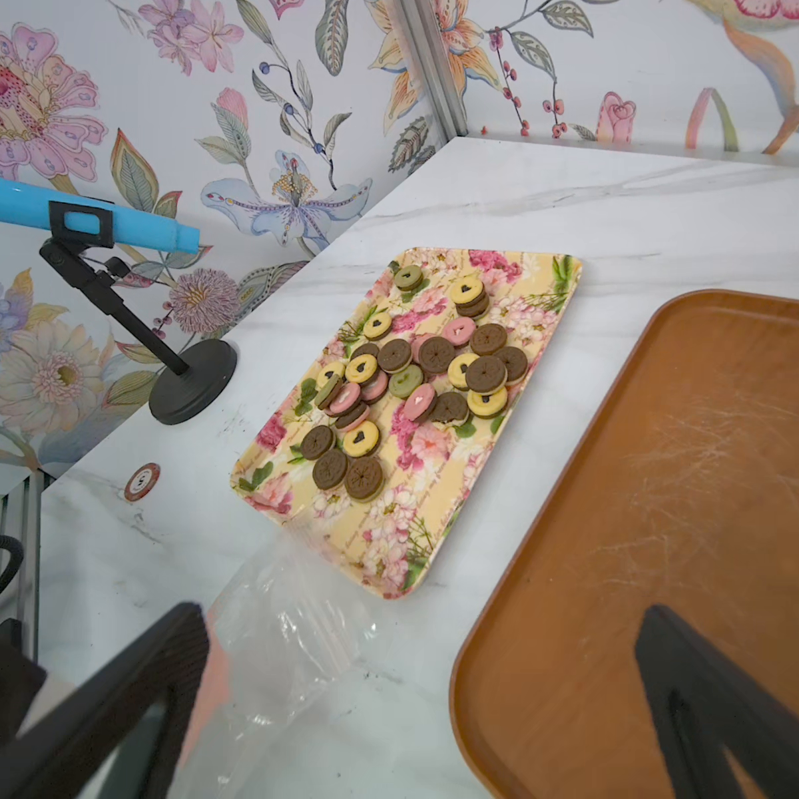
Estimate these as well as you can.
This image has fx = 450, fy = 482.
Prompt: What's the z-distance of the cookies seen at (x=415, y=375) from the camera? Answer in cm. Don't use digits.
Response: thirty-seven centimetres

